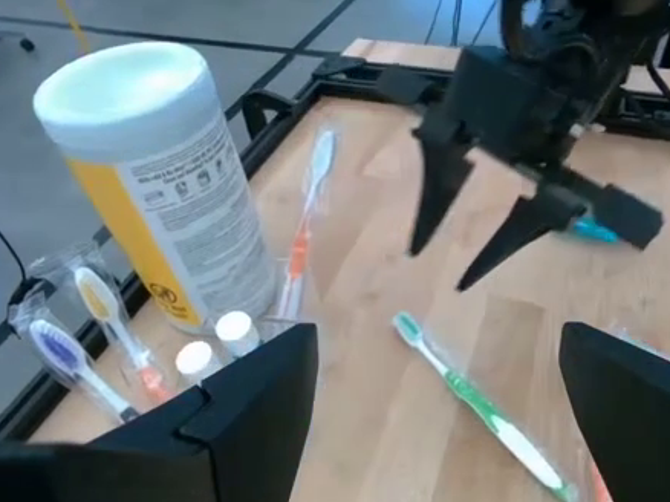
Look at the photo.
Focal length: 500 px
**Would a gripper entering from the left border of the photo reach the white canister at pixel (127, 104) sooner than one entering from the right border?
[A] yes
[B] no**
[A]

**If a printed copy of the photo were rotated by 180 degrees twice, where would the white canister be, right or left?
[A] right
[B] left**
[B]

**Suppose the right side of the image were blacked out. Would the white cap at pixel (198, 363) be hidden?
[A] yes
[B] no**
[B]

**Which direction, right or left, would you tug the white cap at pixel (198, 363) to get it nearer the middle of the image?
[A] right
[B] left**
[A]

**After mirroring the image left-to-right, which would appear higher, the white canister or the white cap at pixel (198, 363)?
[A] the white cap
[B] the white canister**
[B]

